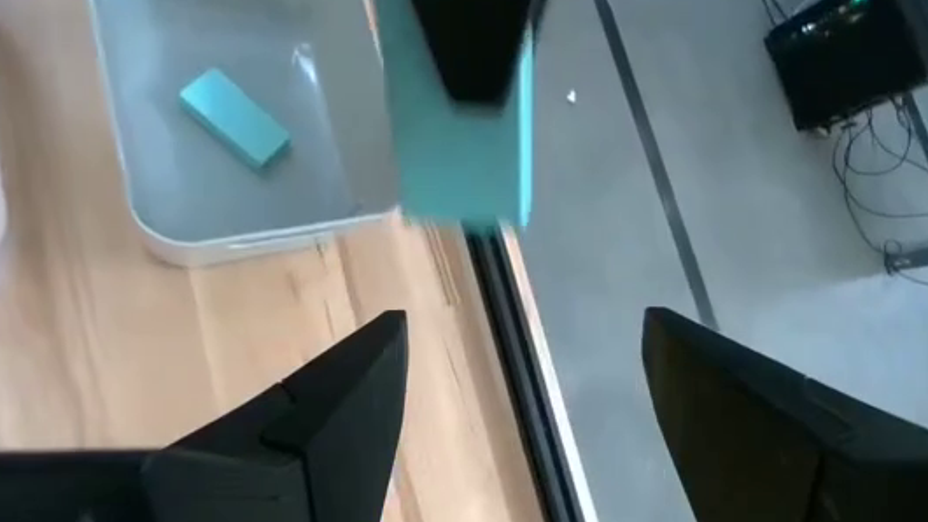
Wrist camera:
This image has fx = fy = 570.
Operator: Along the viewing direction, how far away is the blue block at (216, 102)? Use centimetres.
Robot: 33.8 cm
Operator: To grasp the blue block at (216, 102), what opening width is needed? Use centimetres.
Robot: 3.1 cm
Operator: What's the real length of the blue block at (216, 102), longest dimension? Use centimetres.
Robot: 6.4 cm
